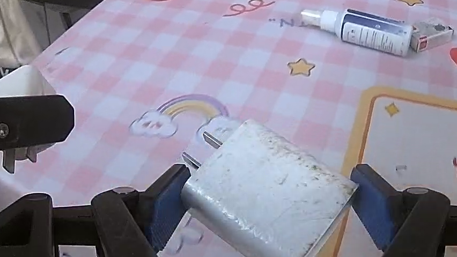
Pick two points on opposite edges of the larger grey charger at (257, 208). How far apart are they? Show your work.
Physical span ≈ 3.9 cm
Edges: (231, 246), (300, 149)
Span in pixels = √((300 − 231)² + (246 − 149)²) = 119 px
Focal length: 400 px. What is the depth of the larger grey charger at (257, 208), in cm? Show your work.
Depth = focal length × physical span / span in pixels = 400 × 3.9 / 119 = 13.1 cm
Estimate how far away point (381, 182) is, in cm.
11.5
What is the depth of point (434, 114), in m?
0.338
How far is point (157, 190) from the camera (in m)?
0.110
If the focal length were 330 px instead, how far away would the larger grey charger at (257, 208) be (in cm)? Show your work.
Depth = focal length × physical span / span in pixels = 330 × 3.9 / 119 = 10.8 cm
